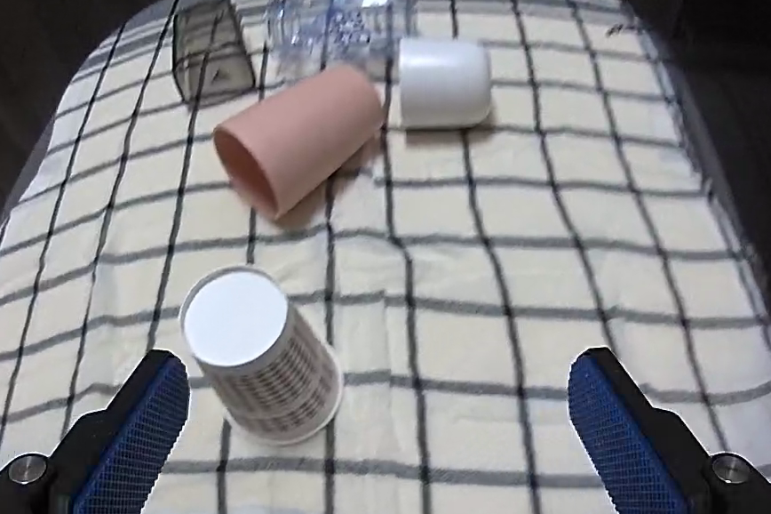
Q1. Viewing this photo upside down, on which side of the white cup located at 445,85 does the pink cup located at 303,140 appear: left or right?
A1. right

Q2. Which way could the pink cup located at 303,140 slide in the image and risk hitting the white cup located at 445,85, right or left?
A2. right

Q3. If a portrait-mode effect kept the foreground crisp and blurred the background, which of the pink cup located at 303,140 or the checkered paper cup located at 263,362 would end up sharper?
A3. the checkered paper cup

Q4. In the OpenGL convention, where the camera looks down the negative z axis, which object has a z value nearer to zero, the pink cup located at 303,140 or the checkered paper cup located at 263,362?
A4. the checkered paper cup

